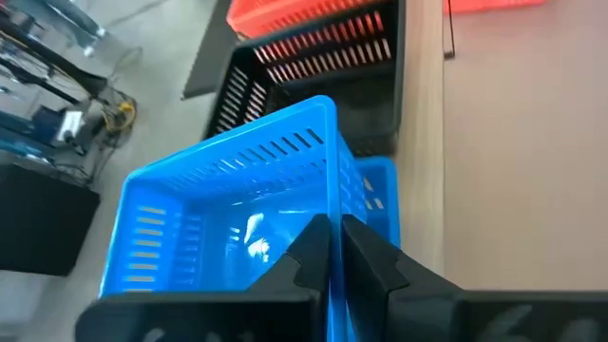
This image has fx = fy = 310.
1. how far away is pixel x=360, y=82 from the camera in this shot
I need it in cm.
around 29.2 cm
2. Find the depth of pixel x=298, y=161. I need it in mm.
around 164 mm
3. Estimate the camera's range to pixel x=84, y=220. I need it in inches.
around 85.8 in
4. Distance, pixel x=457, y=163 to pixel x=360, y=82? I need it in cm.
around 16.2 cm
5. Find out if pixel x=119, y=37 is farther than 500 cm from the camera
nope
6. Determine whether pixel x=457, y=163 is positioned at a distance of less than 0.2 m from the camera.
nope
